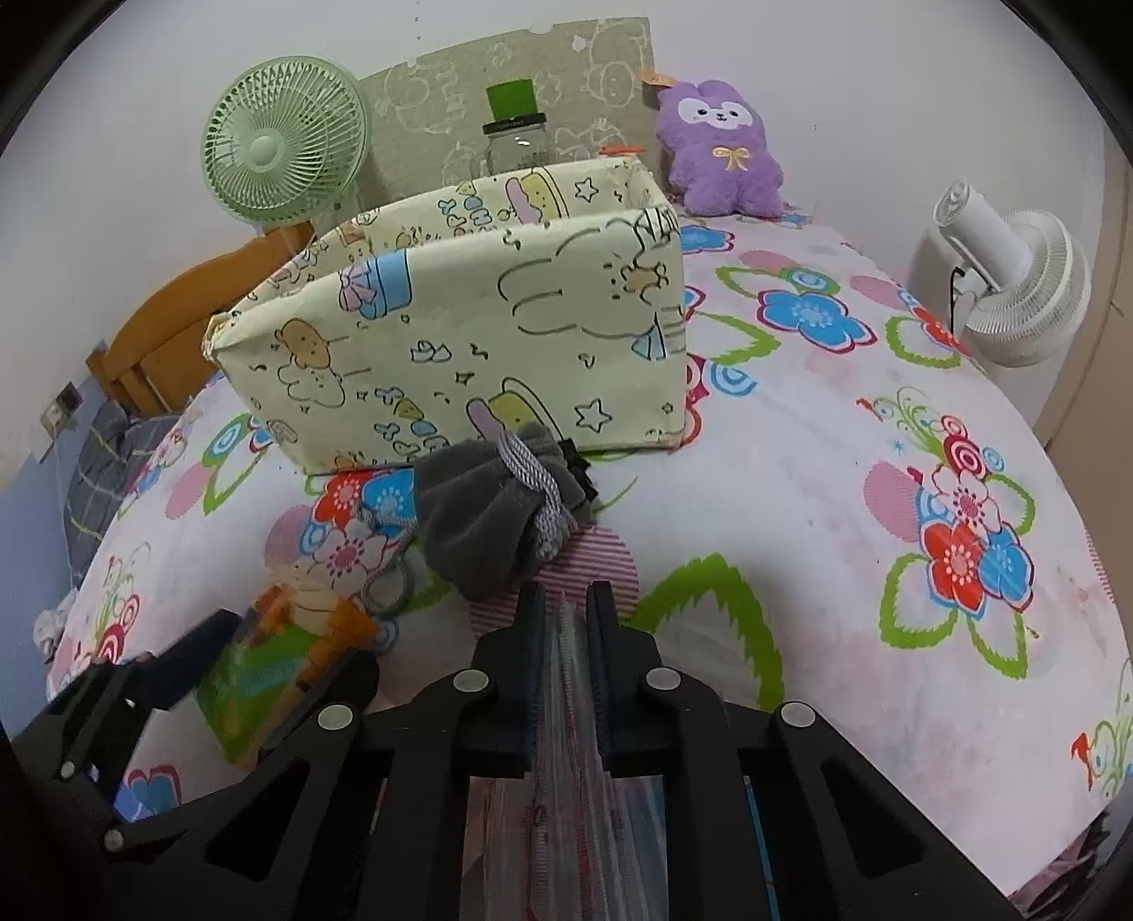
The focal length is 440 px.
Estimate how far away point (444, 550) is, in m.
0.128
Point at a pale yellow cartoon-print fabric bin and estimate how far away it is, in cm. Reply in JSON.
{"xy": [454, 341], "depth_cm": 13.8}
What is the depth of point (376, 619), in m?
0.146
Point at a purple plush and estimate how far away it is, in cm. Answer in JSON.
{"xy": [719, 149], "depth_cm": 34.8}
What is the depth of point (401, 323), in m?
0.132
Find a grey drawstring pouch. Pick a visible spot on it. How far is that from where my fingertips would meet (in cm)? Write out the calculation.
Where the fingertips would meet: at (566, 606), depth ≈ 12.9 cm
Grey drawstring pouch: at (496, 518), depth ≈ 12.8 cm
Ahead = object depth − fingertip depth = 12.8 − 12.9 = -0.1 cm
Right of the fingertips ≈ -2.1 cm
Down from the fingertips ≈ -2.7 cm
Total distance = √(ahead² + right² + down²) = √((-0.1)² + (-2.1)² + (-2.7)²) = 3.4 cm
